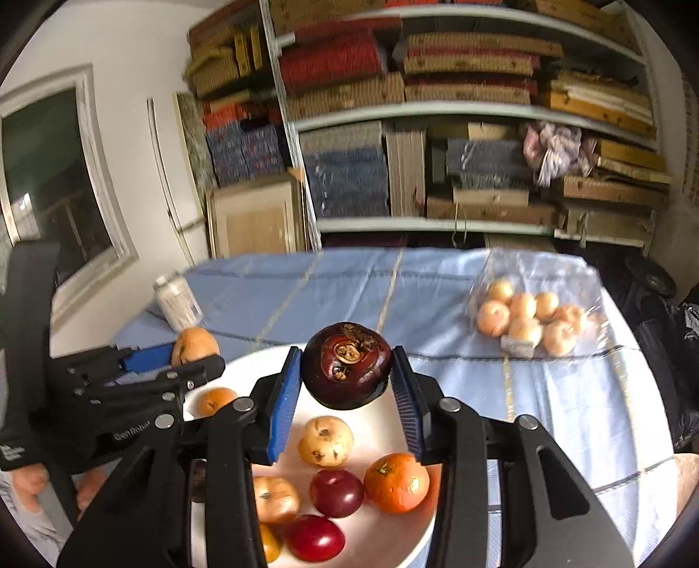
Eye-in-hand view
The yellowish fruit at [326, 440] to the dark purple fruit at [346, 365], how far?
Looks like 0.108 m.
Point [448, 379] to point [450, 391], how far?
Looks like 0.015 m.
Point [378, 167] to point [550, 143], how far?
Looks like 0.778 m.
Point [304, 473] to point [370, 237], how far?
Looks like 1.231 m.
